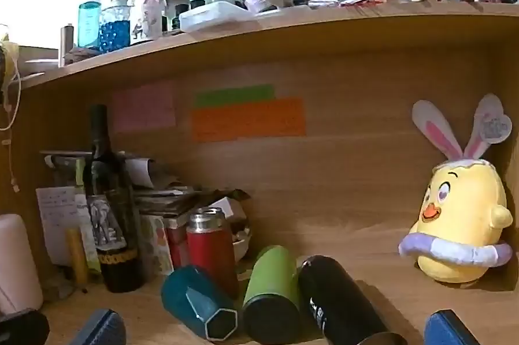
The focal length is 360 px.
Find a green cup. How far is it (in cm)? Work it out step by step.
Pixel: (271, 319)
Edge pixels: (244, 298), (298, 292)
Apparent span = √((298 - 244)² + (298 - 292)²) = 54 px
Physical span ≈ 6.0 cm
Depth = focal length · physical span / apparent span = 360 · 6.0 / 54 = 40.0 cm
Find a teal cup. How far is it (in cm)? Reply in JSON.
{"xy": [191, 295], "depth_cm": 39.0}
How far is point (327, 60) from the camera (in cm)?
53.3
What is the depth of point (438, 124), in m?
0.49
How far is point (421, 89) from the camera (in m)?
0.51
